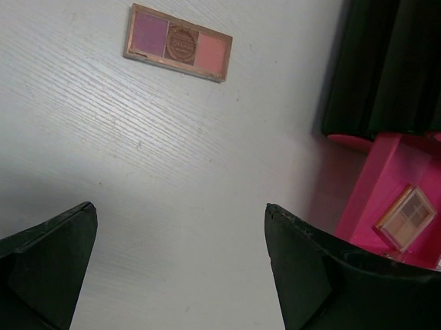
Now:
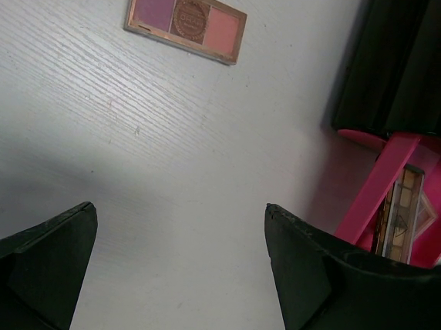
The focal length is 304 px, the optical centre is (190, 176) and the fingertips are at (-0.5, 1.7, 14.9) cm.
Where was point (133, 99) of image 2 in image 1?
[134, 117]
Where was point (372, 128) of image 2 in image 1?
[358, 131]
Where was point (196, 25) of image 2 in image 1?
[187, 49]
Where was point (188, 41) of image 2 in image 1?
[181, 64]
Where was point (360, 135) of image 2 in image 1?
[348, 138]
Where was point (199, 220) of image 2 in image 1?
[201, 225]
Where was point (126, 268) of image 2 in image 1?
[133, 272]
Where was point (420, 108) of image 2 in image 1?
[397, 110]
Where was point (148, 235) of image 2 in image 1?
[153, 240]
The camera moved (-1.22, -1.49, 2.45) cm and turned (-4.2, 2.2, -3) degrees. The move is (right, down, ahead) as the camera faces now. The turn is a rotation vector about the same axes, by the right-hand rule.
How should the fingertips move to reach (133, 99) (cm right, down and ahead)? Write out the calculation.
Match in image 1: (134, 117)
Lens distortion: small
Without the rotation = (134, 117) rotated by (4.2, -2.2, 3) degrees = (125, 90)
Parallax in y = 90 - 99 = -9 px, too small to triangulate
Depth ≈ 26.0 cm
Right of the camera = (x - centre x) * depth / focal length = (133 - 190) * 26.0 / 304 = -4.9 cm
Down from the camera = (y - centre y) * depth / focal length = (99 - 176) * 26.0 / 304 = -6.6 cm
Offset = (right, down, depth) - fingertips = (-4.9, -6.6, 26.0) - (-0.5, 1.7, 14.9) = (-4.4, -8.3, 11.1) cm
Is that point where the fingertips would close? no
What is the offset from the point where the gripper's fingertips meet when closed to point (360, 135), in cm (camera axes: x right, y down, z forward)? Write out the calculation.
Match in image 1: (348, 138)
Lens distortion: small
Without the rotation = (348, 138) rotated by (4.2, -2.2, 3) degrees = (337, 124)
Parallax in x = 337 - 360 = -23 px
Pixels from centre = 337 - 190 = 147 px
Depth = (focal length * move right - pixels from centre * move ahead) / parallax = (304 * (-1.22) - 147 * 2.45) / (-23) = (-370.88 - 360.15) / (-23) = -731.03 / (-23) = 31.8 cm
Right of the camera ≈ 18.0 cm
Down from the camera ≈ -4.4 cm
Offset = (right, down, depth) - fingertips = (18.0, -4.4, 31.8) - (-0.5, 1.7, 14.9) = (18.5, -6.1, 16.9) cm
Is that point where the fingertips would close? no
